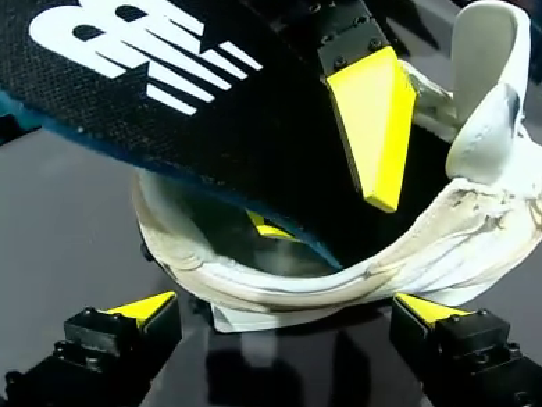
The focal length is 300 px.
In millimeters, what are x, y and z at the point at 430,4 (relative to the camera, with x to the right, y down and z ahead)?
(275, -355, 378)

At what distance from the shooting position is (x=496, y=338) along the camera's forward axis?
0.193 ft

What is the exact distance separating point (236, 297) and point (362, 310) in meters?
0.10

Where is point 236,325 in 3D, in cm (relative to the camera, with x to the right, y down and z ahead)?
(-2.2, 7.5, 16.9)

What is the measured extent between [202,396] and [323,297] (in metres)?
0.12

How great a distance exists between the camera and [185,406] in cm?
15.2

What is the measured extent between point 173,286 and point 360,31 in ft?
0.61

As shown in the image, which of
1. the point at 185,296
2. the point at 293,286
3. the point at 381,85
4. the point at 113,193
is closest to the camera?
the point at 381,85

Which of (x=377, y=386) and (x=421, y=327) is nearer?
(x=421, y=327)

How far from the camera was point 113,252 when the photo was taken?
0.21m

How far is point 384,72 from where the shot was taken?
74 mm

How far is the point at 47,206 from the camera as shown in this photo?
23.4 cm

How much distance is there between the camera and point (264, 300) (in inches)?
4.32

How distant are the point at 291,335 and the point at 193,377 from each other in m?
0.07

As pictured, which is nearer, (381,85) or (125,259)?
(381,85)

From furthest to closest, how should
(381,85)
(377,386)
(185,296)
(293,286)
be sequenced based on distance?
1. (185,296)
2. (377,386)
3. (293,286)
4. (381,85)

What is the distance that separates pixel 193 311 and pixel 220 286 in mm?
92

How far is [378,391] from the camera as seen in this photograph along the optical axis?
147 mm

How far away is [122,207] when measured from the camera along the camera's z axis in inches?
8.86

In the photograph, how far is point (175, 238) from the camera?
99 mm

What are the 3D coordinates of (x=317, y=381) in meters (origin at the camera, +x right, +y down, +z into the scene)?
(0.026, 0.109, 0.155)

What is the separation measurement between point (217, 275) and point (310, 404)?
0.11 meters
